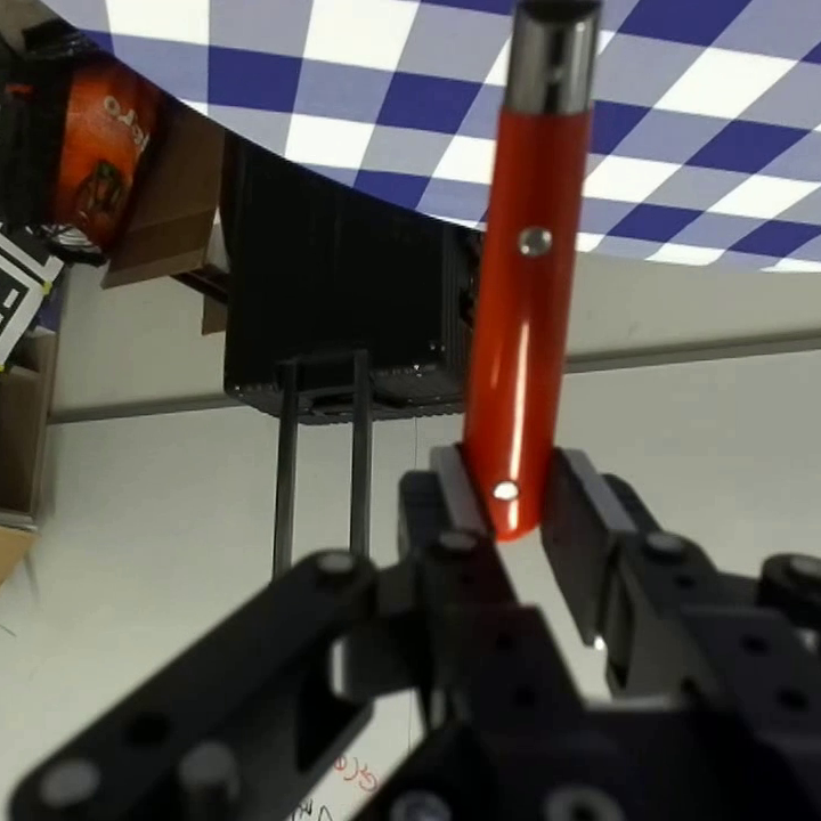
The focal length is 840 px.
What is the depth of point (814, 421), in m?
1.169
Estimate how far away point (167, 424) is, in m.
1.798
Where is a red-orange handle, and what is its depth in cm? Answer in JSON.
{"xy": [521, 309], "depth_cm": 14.7}
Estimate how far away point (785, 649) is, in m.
0.098
